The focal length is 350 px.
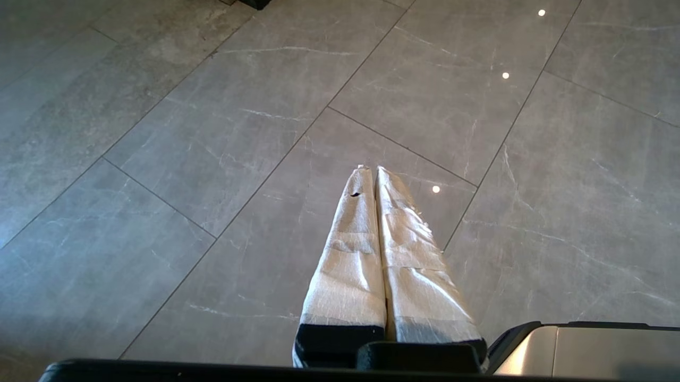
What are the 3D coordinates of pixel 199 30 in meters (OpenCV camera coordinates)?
(-0.407, -0.486, 1.003)

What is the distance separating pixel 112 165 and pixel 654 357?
3.395ft

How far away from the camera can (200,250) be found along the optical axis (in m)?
0.730

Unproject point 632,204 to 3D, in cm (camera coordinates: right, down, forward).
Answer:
(65.0, 1.7, 75.5)

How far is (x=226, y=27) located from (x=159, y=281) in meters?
0.738

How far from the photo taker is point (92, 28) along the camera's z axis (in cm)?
101.4

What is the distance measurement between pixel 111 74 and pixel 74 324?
2.138 ft

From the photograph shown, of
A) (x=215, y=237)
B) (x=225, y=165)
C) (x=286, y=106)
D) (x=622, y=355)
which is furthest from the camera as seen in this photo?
(x=286, y=106)

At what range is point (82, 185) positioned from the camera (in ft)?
2.619

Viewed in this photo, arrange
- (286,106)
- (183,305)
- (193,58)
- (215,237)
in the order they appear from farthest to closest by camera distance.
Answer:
(193,58) > (286,106) > (215,237) > (183,305)

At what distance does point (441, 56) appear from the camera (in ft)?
3.099

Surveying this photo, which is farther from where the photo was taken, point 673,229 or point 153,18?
point 153,18

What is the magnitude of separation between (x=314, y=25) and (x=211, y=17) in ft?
1.020

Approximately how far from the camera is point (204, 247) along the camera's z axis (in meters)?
0.733

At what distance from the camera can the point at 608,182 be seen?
77.8cm

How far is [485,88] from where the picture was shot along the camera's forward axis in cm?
89.5

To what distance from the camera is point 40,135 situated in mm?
860

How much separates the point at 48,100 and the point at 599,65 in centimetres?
147.2

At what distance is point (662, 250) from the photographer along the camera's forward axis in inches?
28.03

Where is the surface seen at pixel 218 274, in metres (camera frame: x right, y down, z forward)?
(-0.249, 0.160, 0.710)

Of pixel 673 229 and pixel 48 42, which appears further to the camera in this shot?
pixel 48 42

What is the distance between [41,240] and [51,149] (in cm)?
23.7
